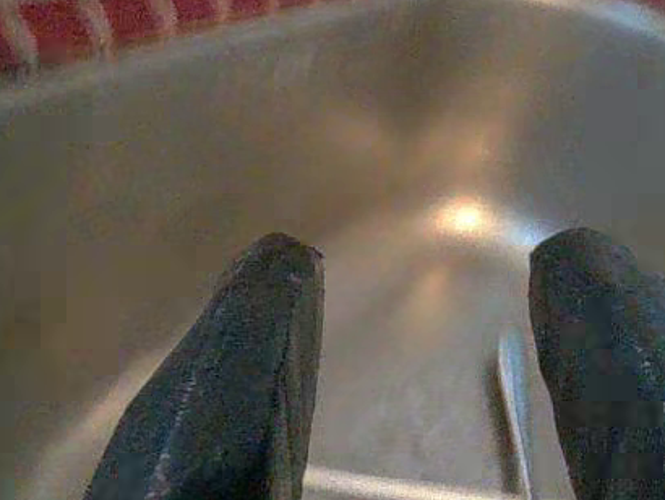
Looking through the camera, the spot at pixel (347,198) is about 30.7 centimetres away.
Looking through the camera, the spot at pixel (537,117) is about 30.0 centimetres away.
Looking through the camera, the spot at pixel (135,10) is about 18.8 centimetres away.
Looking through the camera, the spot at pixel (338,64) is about 25.1 centimetres away.
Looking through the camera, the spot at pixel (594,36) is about 27.4 centimetres away.
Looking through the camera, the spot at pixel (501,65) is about 28.9 centimetres away.
